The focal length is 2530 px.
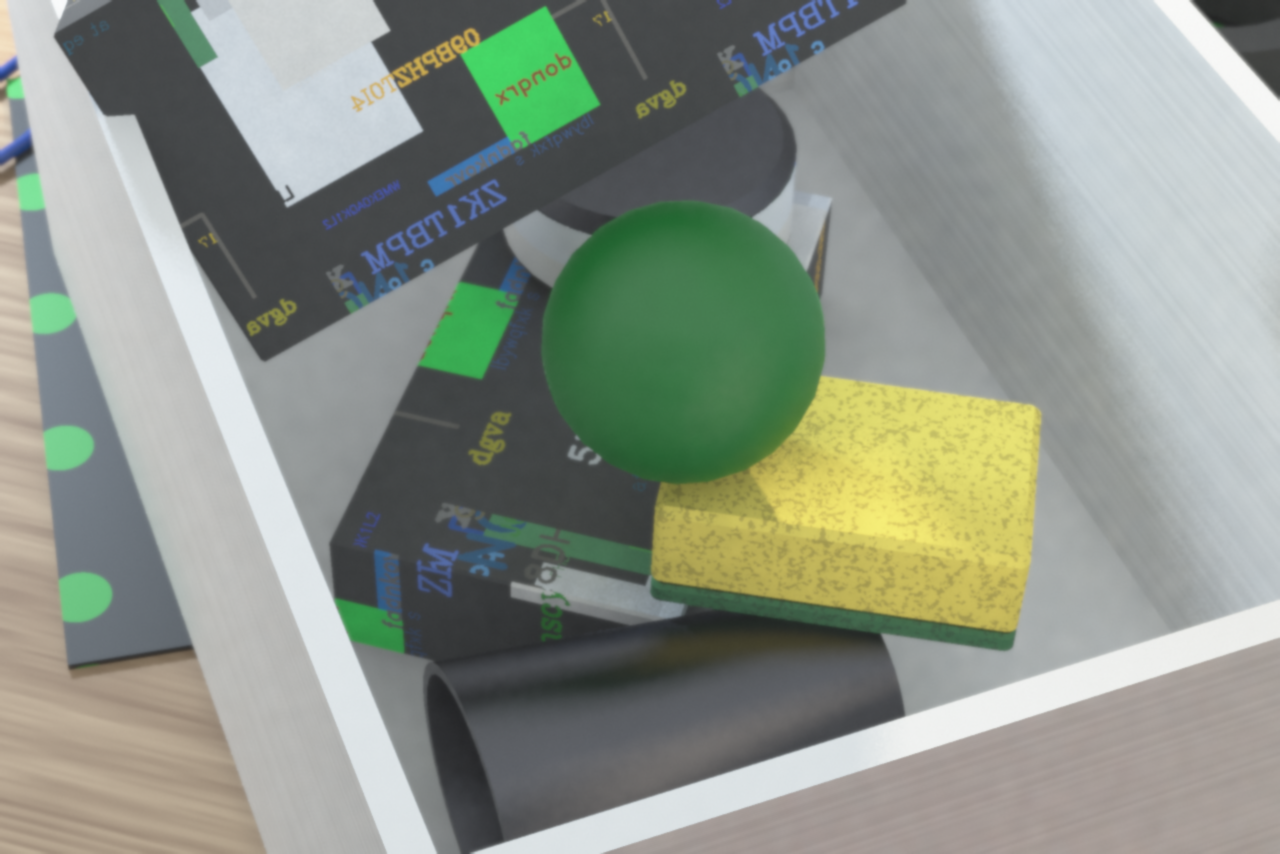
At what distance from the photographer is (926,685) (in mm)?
683

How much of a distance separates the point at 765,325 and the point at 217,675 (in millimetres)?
180

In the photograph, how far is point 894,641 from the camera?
0.693 metres

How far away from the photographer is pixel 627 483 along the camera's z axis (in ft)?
2.218

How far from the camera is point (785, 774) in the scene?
0.455 metres

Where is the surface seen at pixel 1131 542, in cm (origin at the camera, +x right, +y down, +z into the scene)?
(13.7, 3.2, 70.7)

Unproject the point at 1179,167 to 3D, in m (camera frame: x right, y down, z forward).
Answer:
(0.134, -0.065, 0.629)

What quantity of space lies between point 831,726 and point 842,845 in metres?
0.137

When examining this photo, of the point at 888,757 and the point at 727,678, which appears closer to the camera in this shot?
the point at 888,757

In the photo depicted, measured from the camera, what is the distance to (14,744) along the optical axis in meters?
0.668

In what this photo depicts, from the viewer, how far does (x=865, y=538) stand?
1.963ft

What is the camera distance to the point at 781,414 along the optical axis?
57.7 cm

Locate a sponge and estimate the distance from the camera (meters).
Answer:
[867, 519], 0.602 meters

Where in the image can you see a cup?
(640,714)

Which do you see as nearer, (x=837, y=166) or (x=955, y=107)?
(x=955, y=107)

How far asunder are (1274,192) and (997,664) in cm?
16.2

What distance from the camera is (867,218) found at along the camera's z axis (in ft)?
2.672

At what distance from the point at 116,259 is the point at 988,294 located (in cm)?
26.8

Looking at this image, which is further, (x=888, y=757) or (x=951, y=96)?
(x=951, y=96)
